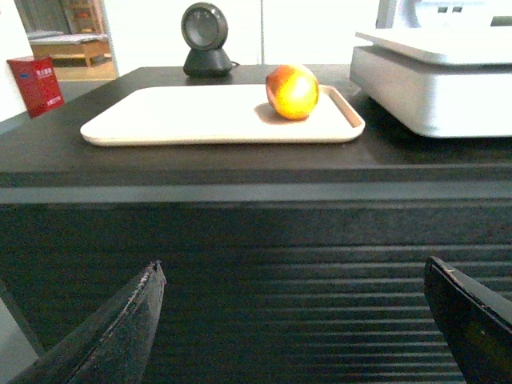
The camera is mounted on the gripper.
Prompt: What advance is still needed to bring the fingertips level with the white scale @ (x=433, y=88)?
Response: Projected onto the approach axis, the distance from the fingertips to the white scale @ (x=433, y=88) comes to 0.212 meters.

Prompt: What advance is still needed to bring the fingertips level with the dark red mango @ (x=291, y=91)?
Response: Projected onto the approach axis, the distance from the fingertips to the dark red mango @ (x=291, y=91) comes to 0.302 meters.

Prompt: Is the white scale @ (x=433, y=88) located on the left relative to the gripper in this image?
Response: no

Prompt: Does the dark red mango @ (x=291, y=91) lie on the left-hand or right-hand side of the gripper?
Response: With respect to the fingers, the dark red mango @ (x=291, y=91) is located on the right.

